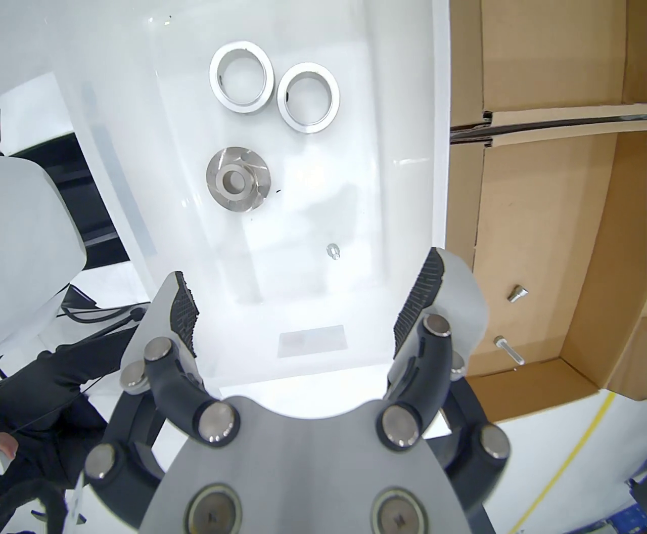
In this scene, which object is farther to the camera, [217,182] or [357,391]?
[357,391]

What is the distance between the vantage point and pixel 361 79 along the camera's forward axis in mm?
190

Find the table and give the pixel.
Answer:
[395, 77]

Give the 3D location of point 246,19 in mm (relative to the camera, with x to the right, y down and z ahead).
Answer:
(-46, -180, 173)

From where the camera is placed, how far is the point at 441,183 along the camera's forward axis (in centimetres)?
13.2

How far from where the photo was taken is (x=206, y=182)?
0.694 feet

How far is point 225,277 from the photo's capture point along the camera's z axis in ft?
0.857

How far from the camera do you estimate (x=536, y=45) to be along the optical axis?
0.177 m

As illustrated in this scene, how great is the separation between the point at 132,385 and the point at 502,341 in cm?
38.5

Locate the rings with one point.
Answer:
(241,77)

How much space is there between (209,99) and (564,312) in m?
0.474

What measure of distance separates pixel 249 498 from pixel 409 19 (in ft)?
0.927

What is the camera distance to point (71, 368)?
0.710 meters

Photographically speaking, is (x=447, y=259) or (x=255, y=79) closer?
(x=447, y=259)

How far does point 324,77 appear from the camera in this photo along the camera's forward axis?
0.179 meters

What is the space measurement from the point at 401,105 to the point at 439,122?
9.9 cm

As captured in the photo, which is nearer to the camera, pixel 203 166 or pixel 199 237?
pixel 203 166

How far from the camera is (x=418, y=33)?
0.583 ft

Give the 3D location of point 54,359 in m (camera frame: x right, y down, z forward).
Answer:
(-0.767, 0.310, 0.700)
